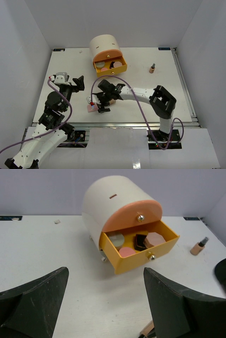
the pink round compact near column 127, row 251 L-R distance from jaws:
right 5.6 cm
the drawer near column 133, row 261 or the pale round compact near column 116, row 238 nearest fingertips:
the drawer
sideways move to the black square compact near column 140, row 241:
right 10.7 cm
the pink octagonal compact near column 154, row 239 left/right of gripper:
right
